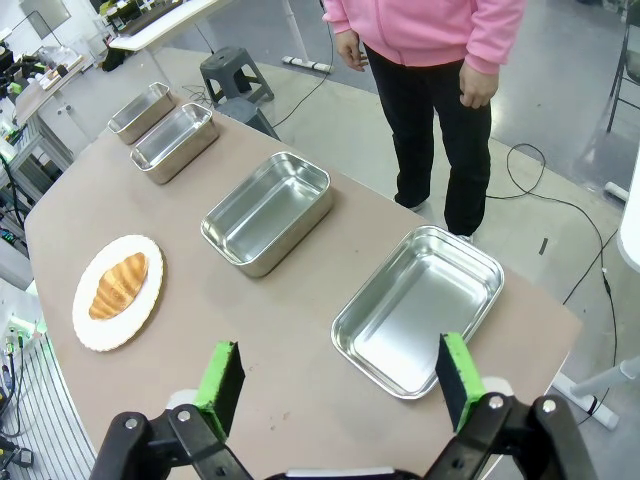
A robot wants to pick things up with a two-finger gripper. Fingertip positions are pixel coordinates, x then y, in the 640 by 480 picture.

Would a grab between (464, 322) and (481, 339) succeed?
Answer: Yes

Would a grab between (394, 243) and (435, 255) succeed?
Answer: No

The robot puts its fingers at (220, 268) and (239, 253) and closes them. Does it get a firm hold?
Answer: Yes

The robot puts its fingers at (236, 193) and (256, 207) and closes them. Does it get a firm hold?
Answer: Yes

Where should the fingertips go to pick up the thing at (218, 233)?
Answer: [[212, 263], [233, 244]]

